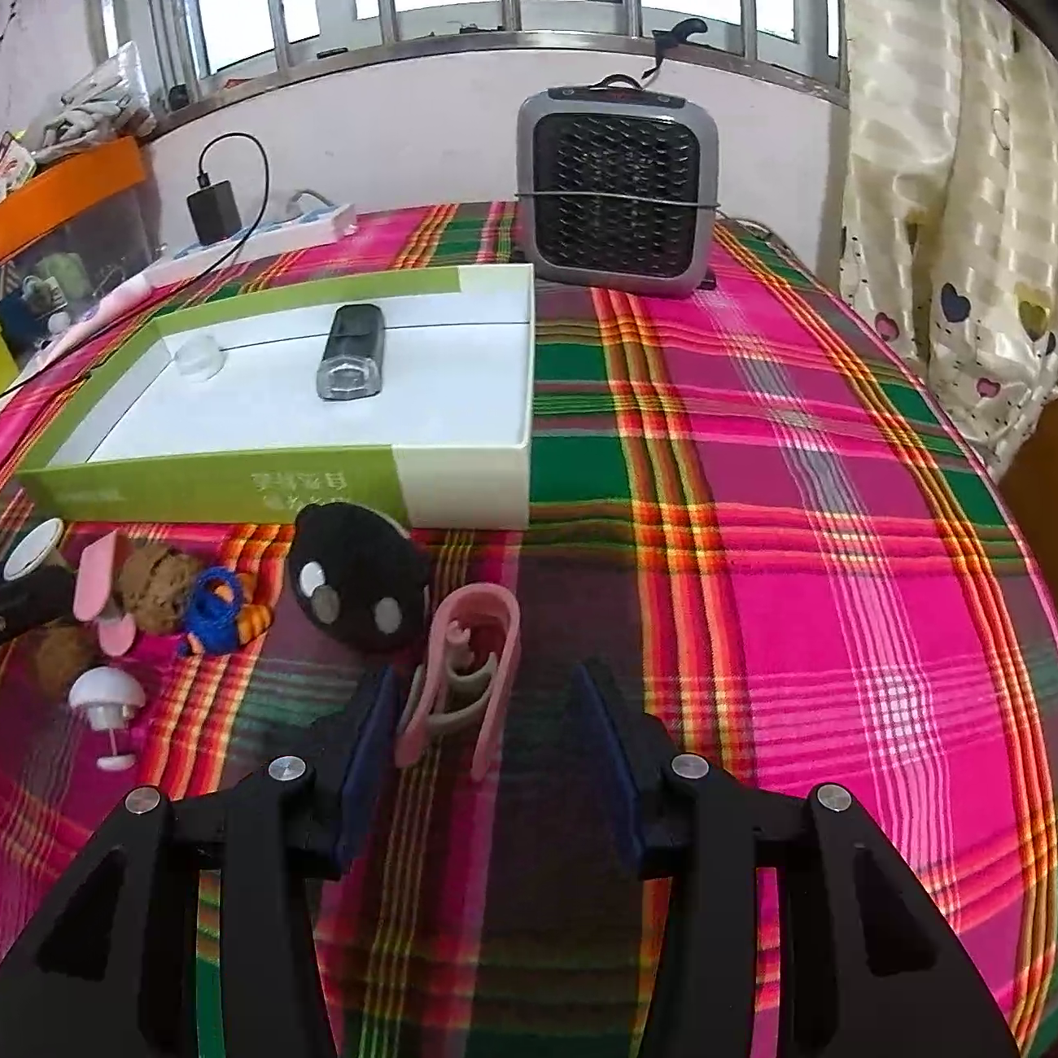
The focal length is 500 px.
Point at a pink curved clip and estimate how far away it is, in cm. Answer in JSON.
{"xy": [478, 604], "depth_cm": 12.7}
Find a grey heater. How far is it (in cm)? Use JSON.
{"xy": [614, 167], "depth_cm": 20.8}
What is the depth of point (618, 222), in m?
0.23
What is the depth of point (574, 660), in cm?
13.1
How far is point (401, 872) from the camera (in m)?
0.10
